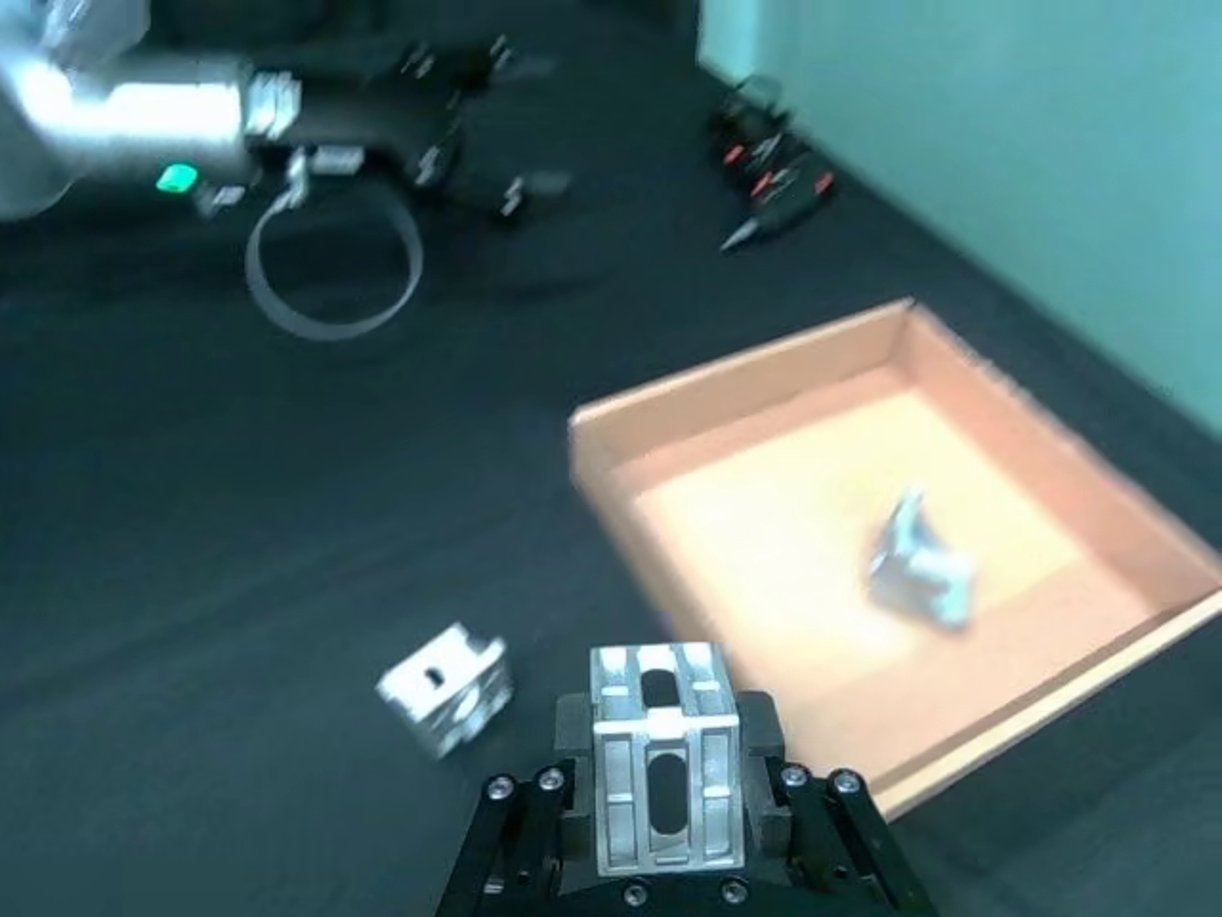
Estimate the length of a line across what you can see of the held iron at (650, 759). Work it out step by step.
True size ≈ 2.9 cm
Endpoints: (594, 762), (739, 755)
Size in the image = √((739 − 594)² + (762 − 755)²) = 145 px
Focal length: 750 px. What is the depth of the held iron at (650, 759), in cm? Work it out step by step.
Depth = focal length × true size / size in the image = 750 × 2.9 / 145 = 15.0 cm
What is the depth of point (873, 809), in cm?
13.2
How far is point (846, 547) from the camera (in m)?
0.343
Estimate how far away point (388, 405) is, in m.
0.393
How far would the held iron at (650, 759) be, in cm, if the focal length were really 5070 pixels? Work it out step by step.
Depth = focal length × true size / size in the image = 5070 × 2.9 / 145 = 101.4 cm
